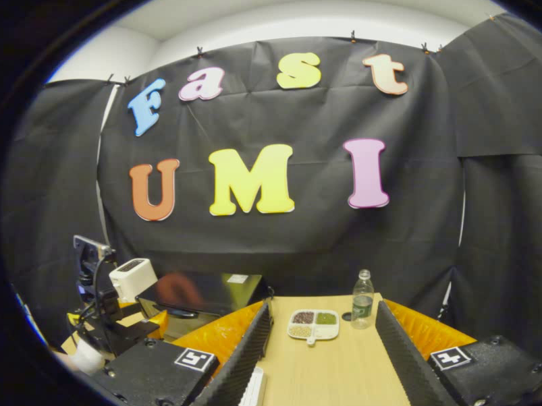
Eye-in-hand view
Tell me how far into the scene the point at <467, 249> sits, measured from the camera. roughly 0.584 meters
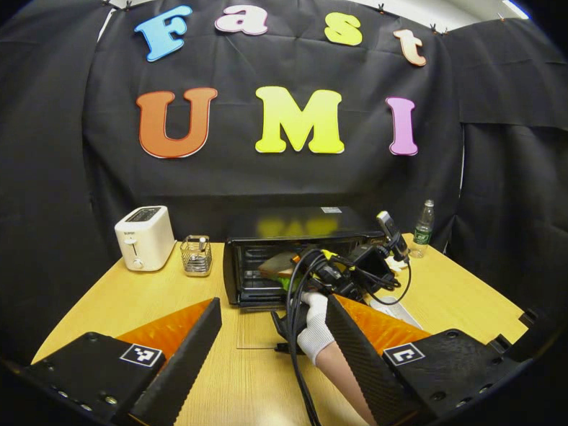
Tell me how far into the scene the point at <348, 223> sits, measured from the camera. roughly 0.481 meters
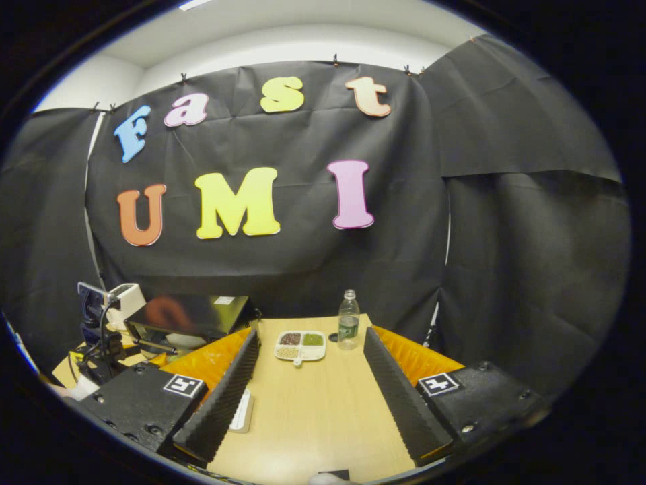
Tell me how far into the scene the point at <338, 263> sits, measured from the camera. roughly 0.833 meters
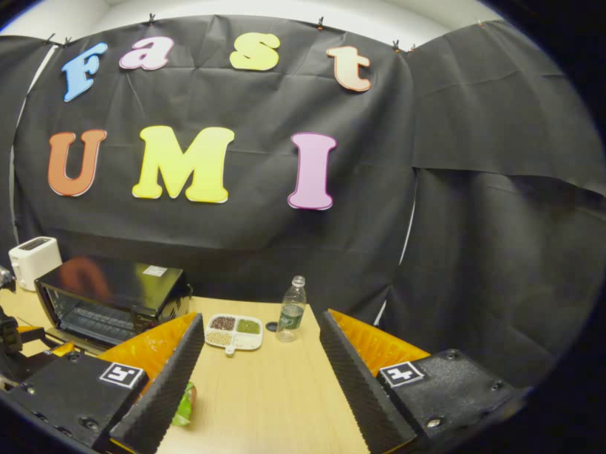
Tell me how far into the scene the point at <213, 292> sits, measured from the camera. roughly 0.792 meters
